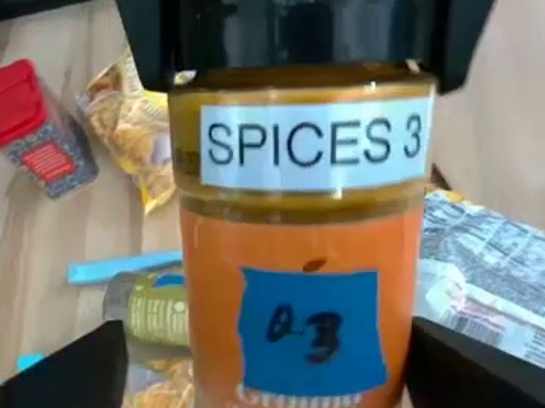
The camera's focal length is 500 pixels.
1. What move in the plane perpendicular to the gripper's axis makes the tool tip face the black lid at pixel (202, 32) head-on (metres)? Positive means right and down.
(-0.014, -0.062)
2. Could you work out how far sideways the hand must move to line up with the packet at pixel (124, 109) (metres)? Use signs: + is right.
-0.087
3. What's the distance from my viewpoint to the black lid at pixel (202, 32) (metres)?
0.076
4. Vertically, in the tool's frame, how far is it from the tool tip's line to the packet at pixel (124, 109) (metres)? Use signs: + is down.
-0.034
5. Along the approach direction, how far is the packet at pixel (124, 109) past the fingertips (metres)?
0.282
